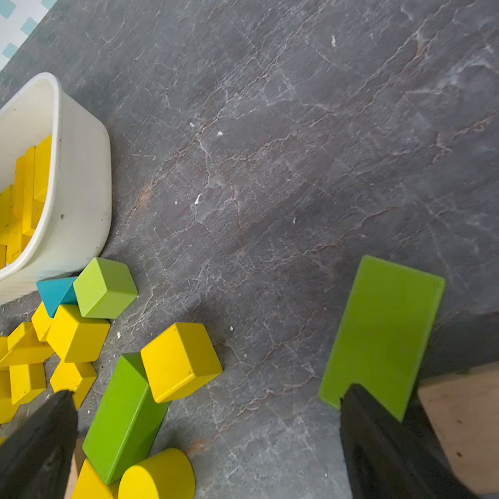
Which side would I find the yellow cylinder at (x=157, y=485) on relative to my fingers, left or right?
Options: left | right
left
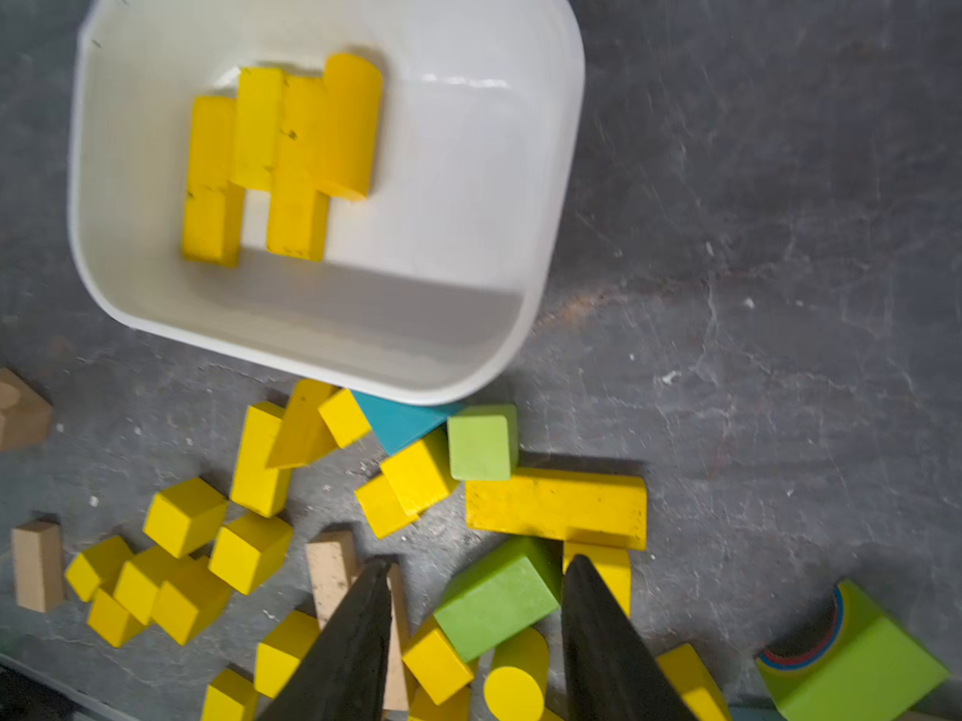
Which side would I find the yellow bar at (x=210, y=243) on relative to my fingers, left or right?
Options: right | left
left
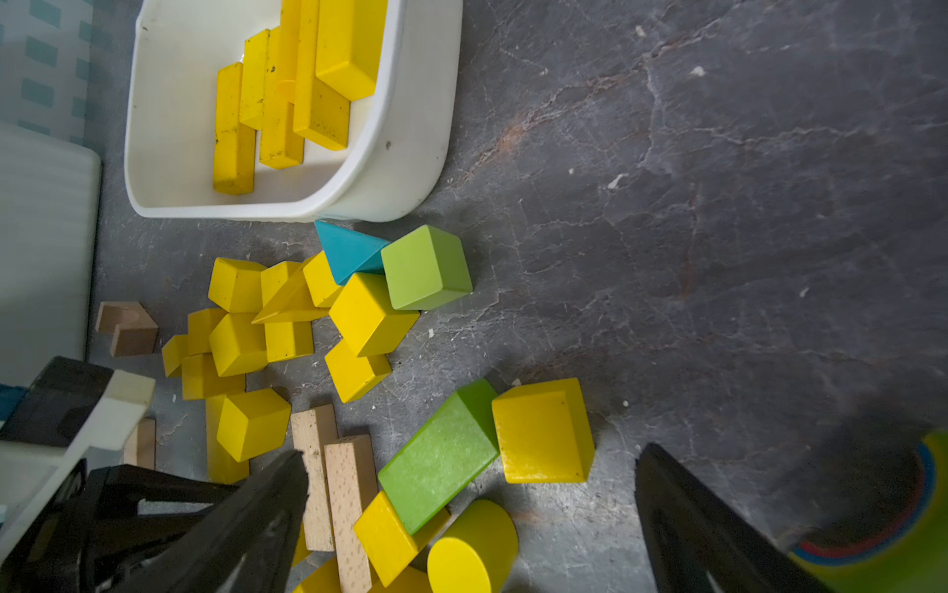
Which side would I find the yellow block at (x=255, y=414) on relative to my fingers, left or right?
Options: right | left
left
